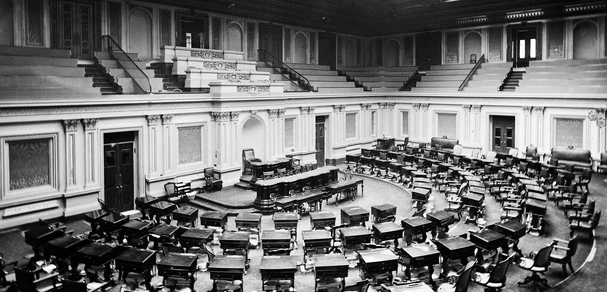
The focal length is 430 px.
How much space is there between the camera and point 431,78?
29609 millimetres

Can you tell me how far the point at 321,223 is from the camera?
12422mm

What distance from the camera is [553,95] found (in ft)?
72.6

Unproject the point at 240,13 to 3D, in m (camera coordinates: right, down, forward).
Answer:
(-3.60, -7.49, 24.66)

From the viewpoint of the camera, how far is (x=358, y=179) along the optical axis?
1958 centimetres

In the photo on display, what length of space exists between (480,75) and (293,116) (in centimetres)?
1282

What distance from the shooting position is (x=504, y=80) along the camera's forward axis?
25703mm

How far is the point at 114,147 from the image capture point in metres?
16.3

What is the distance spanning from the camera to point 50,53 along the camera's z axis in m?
17.2

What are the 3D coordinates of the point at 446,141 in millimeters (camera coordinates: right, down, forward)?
(8622, -241, 26125)

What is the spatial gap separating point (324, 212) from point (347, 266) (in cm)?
361

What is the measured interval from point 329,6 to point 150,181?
1656 cm

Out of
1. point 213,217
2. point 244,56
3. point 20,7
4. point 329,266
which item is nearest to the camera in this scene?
point 329,266

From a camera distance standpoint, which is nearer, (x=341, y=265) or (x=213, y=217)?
(x=341, y=265)

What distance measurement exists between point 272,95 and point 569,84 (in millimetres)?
15619

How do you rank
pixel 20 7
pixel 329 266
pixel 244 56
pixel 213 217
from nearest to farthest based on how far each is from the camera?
1. pixel 329 266
2. pixel 213 217
3. pixel 20 7
4. pixel 244 56

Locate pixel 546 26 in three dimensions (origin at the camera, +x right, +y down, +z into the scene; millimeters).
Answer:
(14785, -7241, 26422)

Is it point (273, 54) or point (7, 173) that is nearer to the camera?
point (7, 173)

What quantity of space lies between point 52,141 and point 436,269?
12.6 metres

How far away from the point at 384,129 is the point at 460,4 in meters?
9.27

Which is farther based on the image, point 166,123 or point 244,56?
point 244,56

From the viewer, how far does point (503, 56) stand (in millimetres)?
28250

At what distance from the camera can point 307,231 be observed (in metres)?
11.5
